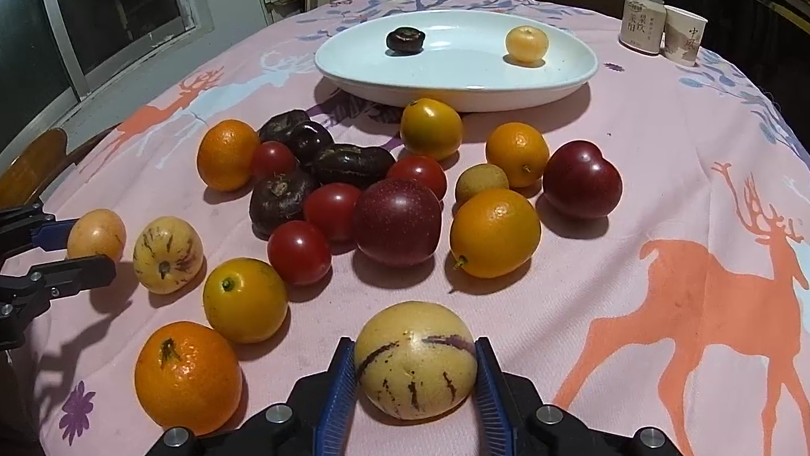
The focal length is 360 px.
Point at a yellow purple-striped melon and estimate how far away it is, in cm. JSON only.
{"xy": [415, 361], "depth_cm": 10.2}
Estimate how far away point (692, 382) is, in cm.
11.0
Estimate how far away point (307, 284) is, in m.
0.162
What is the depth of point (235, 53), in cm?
42.9
